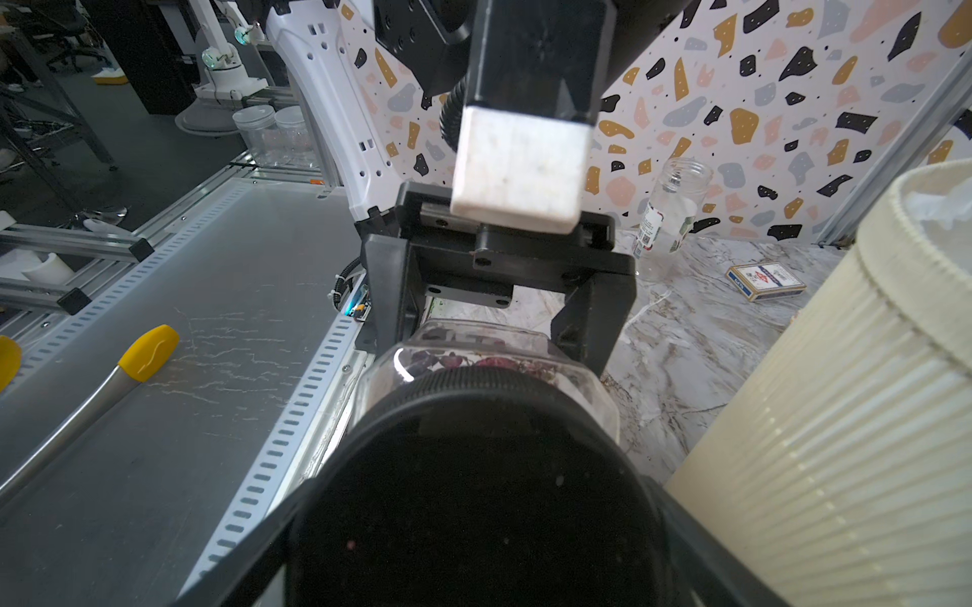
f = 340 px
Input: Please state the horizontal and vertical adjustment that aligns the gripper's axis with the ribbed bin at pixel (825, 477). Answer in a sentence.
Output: It's 6 inches to the right and 2 inches down in the gripper's frame.
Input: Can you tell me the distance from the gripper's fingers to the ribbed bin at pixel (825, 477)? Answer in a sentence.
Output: The fingertips are 7 inches from the ribbed bin at pixel (825, 477).
